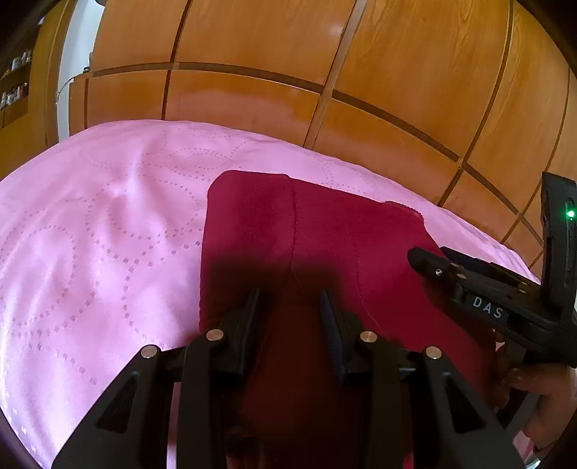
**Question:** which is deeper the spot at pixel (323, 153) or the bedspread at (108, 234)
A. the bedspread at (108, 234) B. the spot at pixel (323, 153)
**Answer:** B. the spot at pixel (323, 153)

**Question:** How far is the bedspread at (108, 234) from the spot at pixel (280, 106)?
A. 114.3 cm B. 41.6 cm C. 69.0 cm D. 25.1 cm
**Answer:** B. 41.6 cm

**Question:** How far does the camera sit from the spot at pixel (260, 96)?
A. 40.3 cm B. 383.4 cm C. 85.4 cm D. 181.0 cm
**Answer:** A. 40.3 cm

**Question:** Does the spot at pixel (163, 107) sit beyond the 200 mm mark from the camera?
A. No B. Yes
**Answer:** B. Yes

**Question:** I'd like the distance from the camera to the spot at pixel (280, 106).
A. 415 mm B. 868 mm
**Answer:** A. 415 mm

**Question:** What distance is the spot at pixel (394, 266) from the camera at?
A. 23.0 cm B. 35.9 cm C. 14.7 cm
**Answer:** C. 14.7 cm

